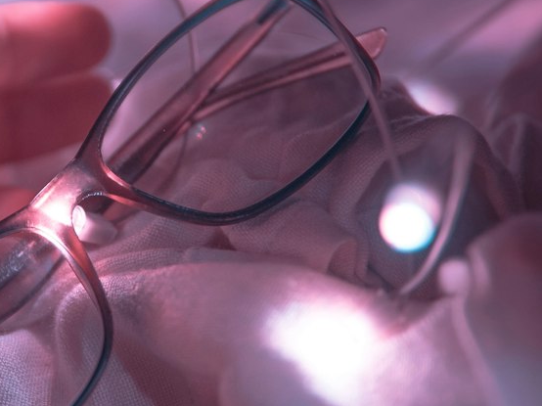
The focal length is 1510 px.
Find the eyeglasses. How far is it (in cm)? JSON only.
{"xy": [41, 260], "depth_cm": 29.2}
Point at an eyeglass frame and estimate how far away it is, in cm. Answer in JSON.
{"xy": [66, 240], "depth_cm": 28.9}
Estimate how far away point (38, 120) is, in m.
0.349
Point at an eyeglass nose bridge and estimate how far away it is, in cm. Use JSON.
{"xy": [71, 194], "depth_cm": 29.7}
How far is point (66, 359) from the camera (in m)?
0.276
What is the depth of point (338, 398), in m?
0.243
